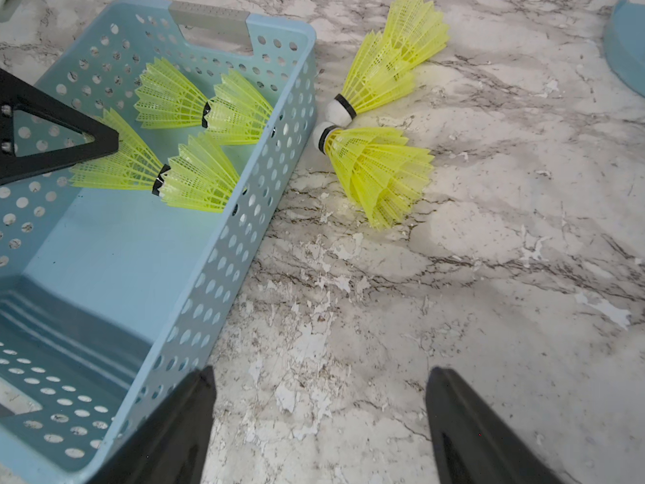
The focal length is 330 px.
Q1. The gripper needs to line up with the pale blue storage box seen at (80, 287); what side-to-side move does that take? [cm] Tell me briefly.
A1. 19.3 cm left.

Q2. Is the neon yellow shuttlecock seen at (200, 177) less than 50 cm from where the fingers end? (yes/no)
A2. Yes

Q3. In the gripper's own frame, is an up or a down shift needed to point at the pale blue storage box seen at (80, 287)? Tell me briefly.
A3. It's down in the gripper's frame.

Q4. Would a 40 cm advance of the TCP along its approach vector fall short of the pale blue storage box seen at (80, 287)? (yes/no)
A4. No

